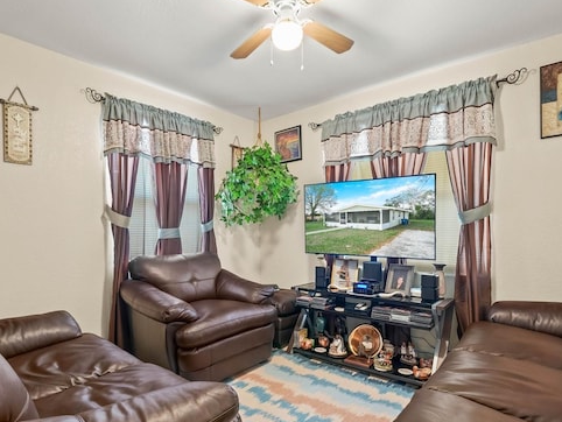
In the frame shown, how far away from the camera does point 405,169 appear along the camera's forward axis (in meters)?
2.99

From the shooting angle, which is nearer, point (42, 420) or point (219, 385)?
point (42, 420)

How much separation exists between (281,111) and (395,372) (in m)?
2.89

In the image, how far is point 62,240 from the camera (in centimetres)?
250

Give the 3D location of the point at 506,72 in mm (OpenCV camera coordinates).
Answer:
(1690, -1024, 2624)

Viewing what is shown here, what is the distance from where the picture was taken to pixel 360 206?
2985 mm

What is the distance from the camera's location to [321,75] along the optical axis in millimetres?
2976

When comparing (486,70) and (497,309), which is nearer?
(497,309)

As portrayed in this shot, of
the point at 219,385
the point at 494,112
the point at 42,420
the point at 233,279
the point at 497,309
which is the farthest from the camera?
the point at 233,279

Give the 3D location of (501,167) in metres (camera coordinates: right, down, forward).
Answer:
(1.68, -0.32, 2.60)

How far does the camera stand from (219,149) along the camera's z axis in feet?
12.4

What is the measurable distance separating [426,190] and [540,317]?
1126 mm

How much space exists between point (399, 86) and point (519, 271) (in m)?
1.84

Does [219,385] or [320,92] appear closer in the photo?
[219,385]

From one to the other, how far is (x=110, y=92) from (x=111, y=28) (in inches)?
29.1

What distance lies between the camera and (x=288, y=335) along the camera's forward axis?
309 cm

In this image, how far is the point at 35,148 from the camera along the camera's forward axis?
2406mm

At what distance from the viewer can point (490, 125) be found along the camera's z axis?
2597 millimetres

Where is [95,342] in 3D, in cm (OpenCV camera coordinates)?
(-110, 78, 185)

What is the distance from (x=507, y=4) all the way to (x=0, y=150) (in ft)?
11.1

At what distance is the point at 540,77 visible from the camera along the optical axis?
2.49 m

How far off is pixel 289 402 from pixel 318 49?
2508 millimetres

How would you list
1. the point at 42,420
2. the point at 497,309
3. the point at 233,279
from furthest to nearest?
the point at 233,279 > the point at 497,309 > the point at 42,420
